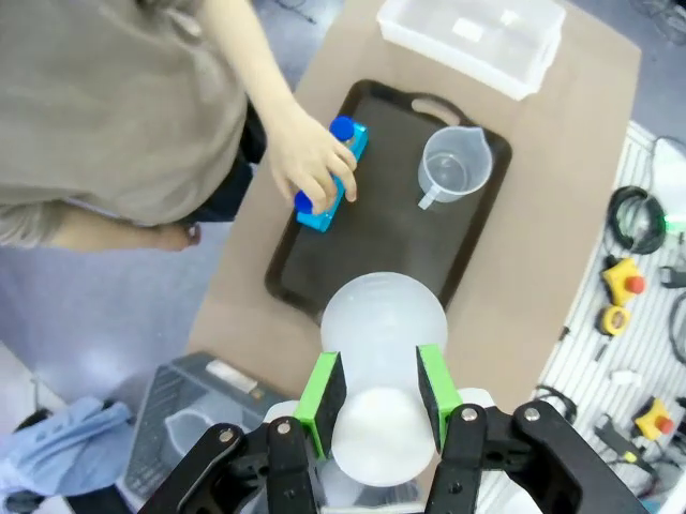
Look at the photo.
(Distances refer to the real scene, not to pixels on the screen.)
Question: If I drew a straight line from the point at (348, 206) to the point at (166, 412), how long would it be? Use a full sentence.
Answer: The point at (166, 412) lies at a distance from the point at (348, 206) of about 49.2 centimetres.

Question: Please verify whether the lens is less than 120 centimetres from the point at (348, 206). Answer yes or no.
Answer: yes

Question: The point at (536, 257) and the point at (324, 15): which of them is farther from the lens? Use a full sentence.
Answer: In this photo, of the point at (536, 257) and the point at (324, 15), the more distant one is the point at (324, 15).

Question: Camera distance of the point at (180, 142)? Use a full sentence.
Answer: From where the picture was taken, the point at (180, 142) is about 54.9 centimetres away.

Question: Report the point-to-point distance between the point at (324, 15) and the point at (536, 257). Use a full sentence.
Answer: The straight-line distance between the point at (324, 15) and the point at (536, 257) is 150.3 centimetres.

